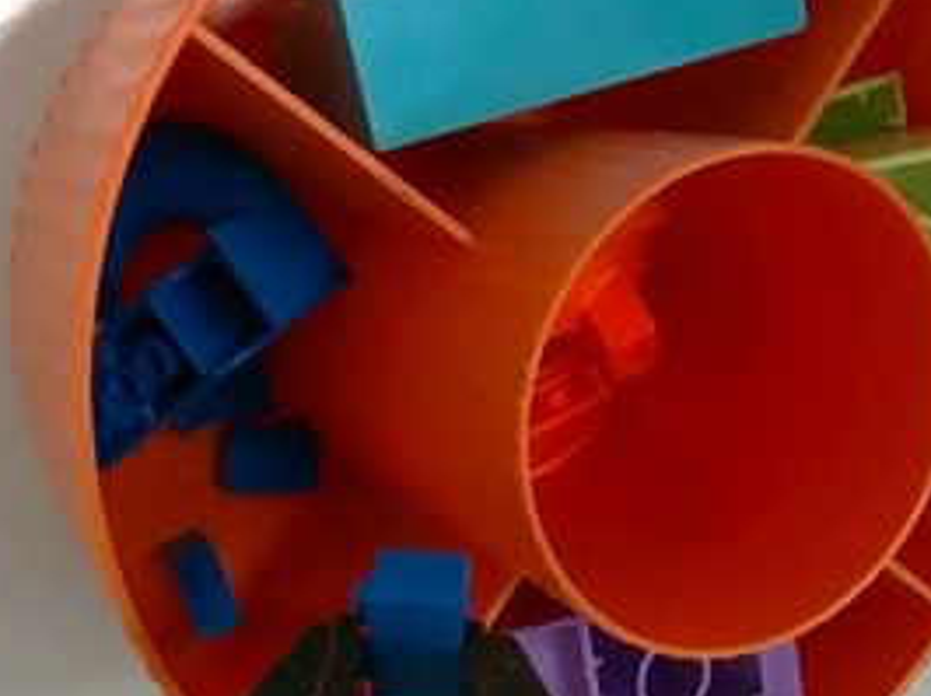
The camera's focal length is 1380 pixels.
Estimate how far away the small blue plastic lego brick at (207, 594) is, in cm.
22.3
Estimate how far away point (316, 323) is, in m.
0.20
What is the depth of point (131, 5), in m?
0.18
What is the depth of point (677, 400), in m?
0.21
